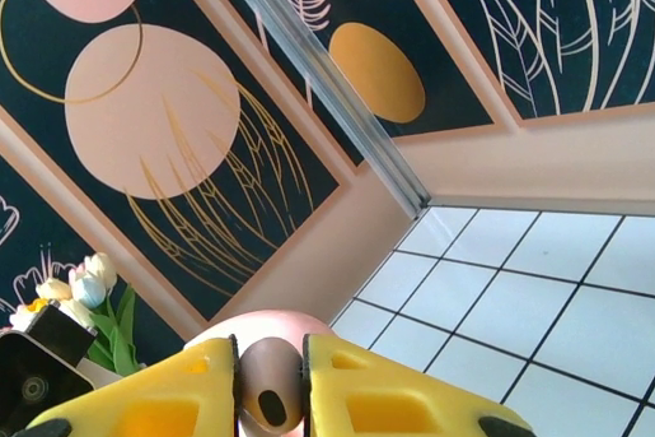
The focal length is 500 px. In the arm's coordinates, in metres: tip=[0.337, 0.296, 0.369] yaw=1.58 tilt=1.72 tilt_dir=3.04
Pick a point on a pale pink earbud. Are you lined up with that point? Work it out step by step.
Pale pink earbud: at (270, 380)
Where the gripper would land if it went straight down: (272, 366)
Offset right in the picture ~ 0.001 m
Offset up in the picture ~ -0.008 m
Picture right, in the arm's axes = (cos(yaw), sin(yaw)) = (cos(1.58), sin(1.58)) = (-0.009, 1.000)
Picture up, in the arm's axes = (-sin(yaw), cos(yaw)) = (-1.000, -0.009)
Move = offset right * picture right + offset up * picture up = 0.001 * (-0.009, 1.000) + (-0.008) * (-1.000, -0.009) = (0.008, 0.001) m
Target = tip + move = (0.337, 0.296) + (0.008, 0.001) = (0.345, 0.297) m
Length of the move = sqrt(0.008**2 + 0.001**2) = 0.008 m
Lined up (within 0.02 m)? 0.008 < 0.02, so yes
